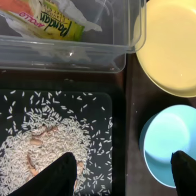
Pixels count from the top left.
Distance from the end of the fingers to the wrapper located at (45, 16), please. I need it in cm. Estimated at 20.6 cm.
